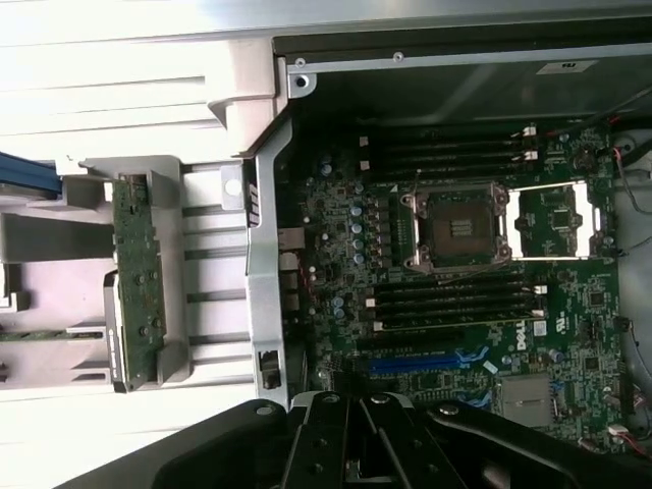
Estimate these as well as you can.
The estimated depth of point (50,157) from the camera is thirty-seven centimetres.
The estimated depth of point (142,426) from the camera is thirty-seven centimetres.
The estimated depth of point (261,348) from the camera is twenty centimetres.
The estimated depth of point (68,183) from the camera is thirty-two centimetres.
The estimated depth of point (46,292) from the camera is thirty-six centimetres.
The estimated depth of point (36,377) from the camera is thirty-six centimetres.
